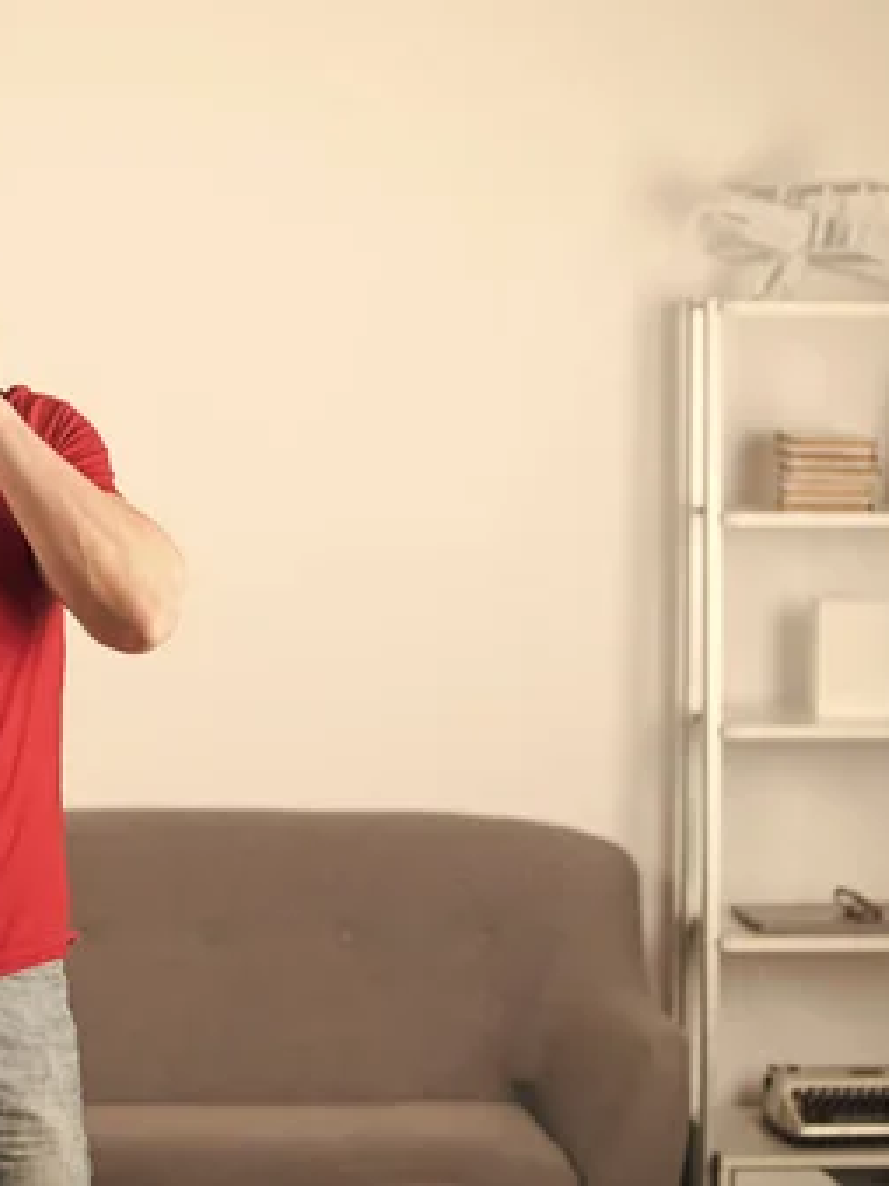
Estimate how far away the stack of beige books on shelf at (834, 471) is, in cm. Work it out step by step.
Edge pixels: (774, 471), (882, 471)
Actual size ≈ 18.0 cm
Size in pixels = 882 - 774 = 108 px
Focal length ≈ 2690 px
Distance from the camera = focal length × actual size / size in pixels = 2690 × 18.0 / 108 = 448.3 cm
